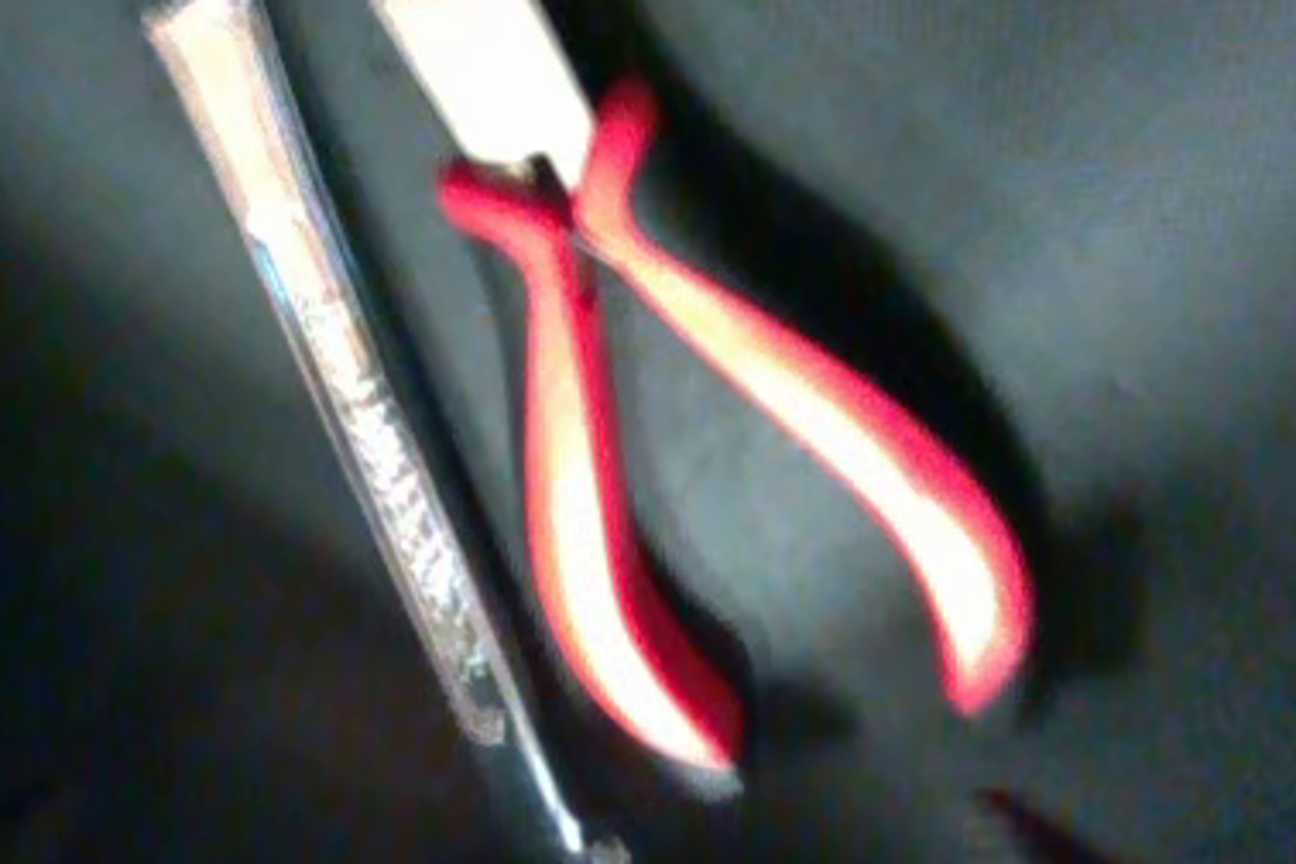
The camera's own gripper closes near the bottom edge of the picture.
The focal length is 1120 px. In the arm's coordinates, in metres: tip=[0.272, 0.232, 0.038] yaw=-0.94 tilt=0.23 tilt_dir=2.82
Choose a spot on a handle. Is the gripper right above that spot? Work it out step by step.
Handle: pixel (649, 680)
Going straight down, the gripper lands at: (574, 588)
Gap right in the image ≈ 0.009 m
Gap up in the image ≈ -0.011 m
Image right, in the arm's axes = (cos(yaw), sin(yaw)) = (cos(-0.94), sin(-0.94)) = (0.590, -0.808)
Image up, in the arm's axes = (-sin(yaw), cos(yaw)) = (0.808, 0.590)
Move = gap right × image right + gap up × image up = 0.009 × (0.590, -0.808) + (-0.011) × (0.808, 0.590) = (-0.004, -0.014) m
Goal = tip + move = (0.272, 0.232) + (-0.004, -0.014) = (0.268, 0.218) m
Distance to move = √((-0.004)² + (-0.014)²) = 0.015 m
Lined up (within 0.02 m)? 0.015 < 0.02, so yes
